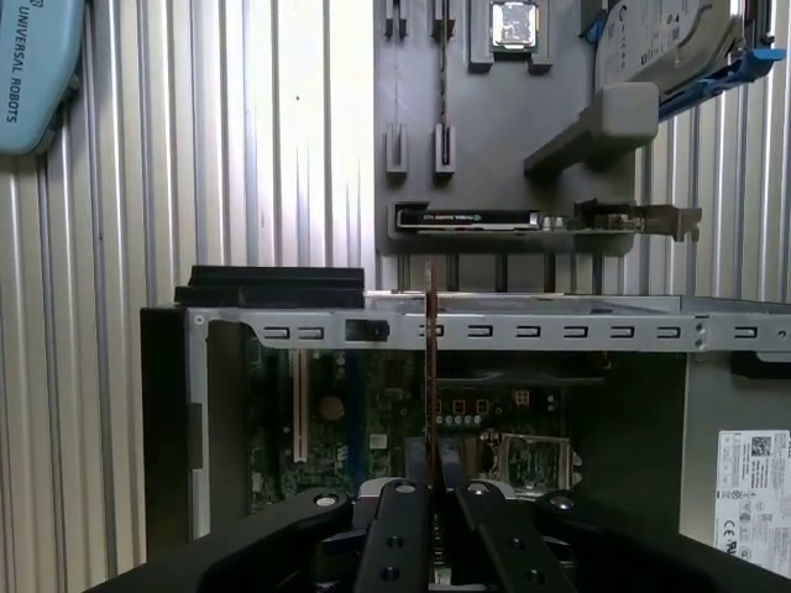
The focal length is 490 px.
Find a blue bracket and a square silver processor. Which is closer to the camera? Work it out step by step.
Blue bracket: at (754, 67), depth ≈ 23.1 cm
Square silver processor: at (514, 19), depth ≈ 36.0 cm
Compare the depths: 23.1 < 36.0
Closer to the camera: blue bracket
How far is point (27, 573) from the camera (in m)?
0.39
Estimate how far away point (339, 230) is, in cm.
38.3
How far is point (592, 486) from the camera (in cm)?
34.6
